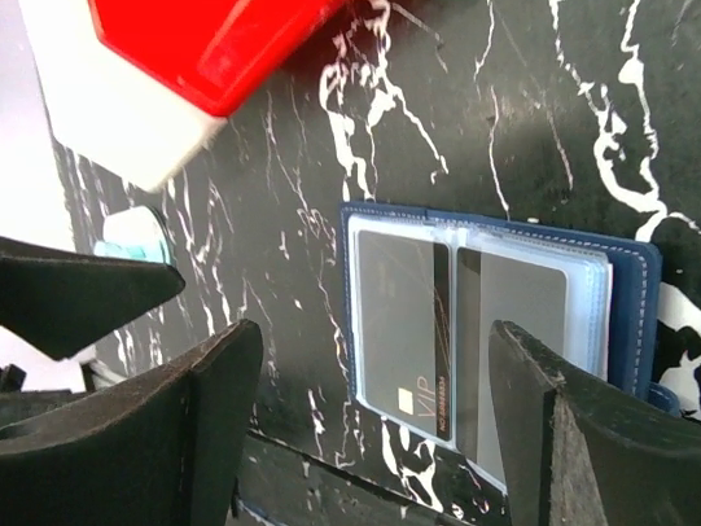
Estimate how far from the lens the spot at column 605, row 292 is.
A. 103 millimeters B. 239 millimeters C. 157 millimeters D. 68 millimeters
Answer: C
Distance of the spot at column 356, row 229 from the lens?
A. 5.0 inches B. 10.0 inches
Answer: B
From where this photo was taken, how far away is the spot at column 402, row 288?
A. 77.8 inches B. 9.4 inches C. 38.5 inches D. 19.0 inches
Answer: B
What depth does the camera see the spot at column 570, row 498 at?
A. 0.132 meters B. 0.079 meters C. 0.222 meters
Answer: B
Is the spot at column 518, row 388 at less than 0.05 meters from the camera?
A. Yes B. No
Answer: B
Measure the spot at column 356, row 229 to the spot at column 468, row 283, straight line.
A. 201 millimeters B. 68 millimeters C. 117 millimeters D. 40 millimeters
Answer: B
